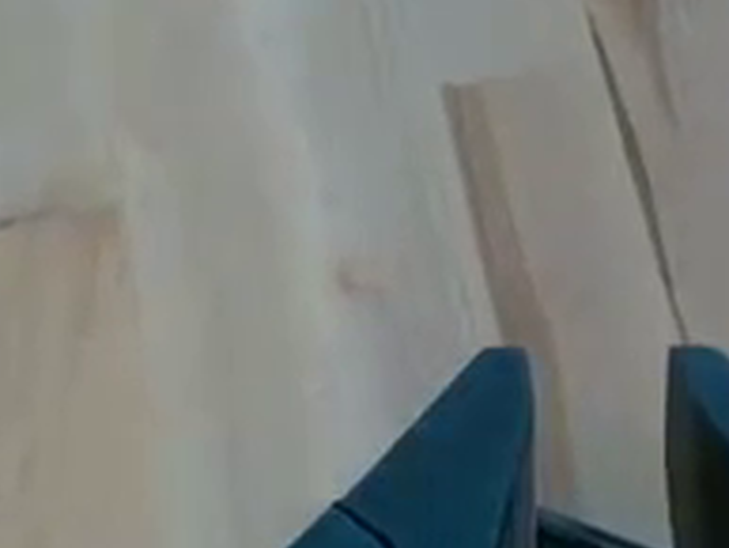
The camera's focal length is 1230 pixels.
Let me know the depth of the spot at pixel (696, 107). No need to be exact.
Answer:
Roughly 32 centimeters from the viewpoint.
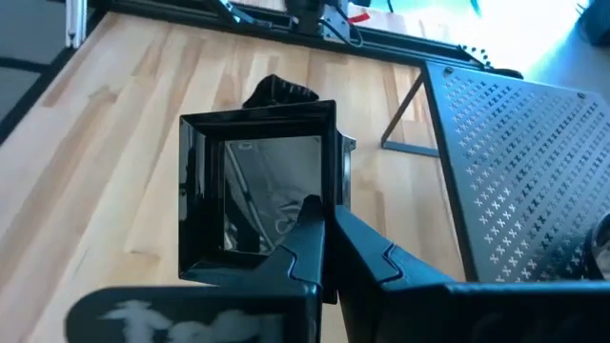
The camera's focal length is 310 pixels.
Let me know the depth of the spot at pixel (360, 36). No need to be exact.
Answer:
Roughly 59 centimeters from the viewpoint.
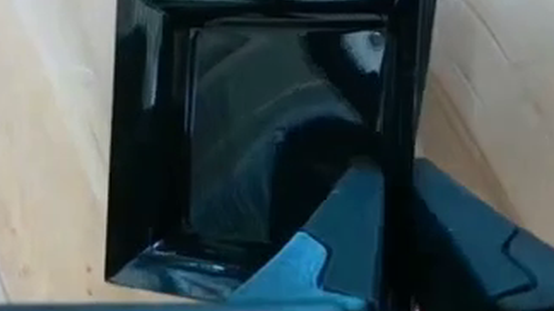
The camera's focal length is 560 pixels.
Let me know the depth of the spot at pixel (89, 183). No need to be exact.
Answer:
Roughly 16 centimeters from the viewpoint.
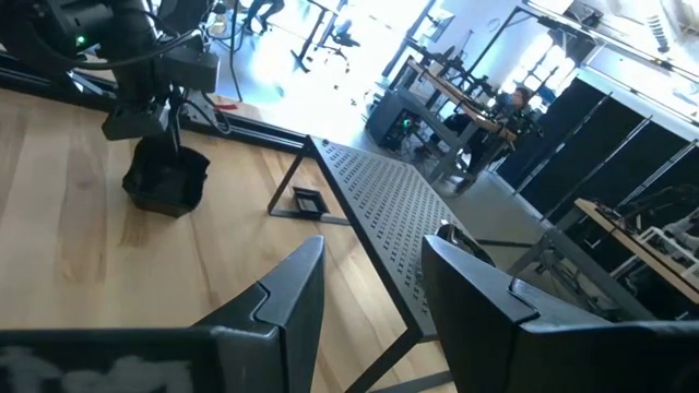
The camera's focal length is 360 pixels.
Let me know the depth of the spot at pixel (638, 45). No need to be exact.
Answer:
Roughly 403 centimeters from the viewpoint.
